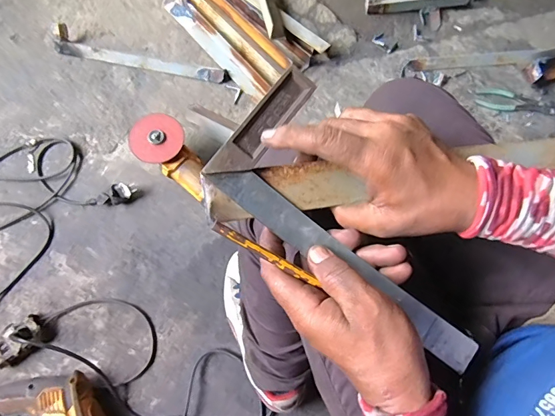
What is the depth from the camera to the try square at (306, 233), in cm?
30.8
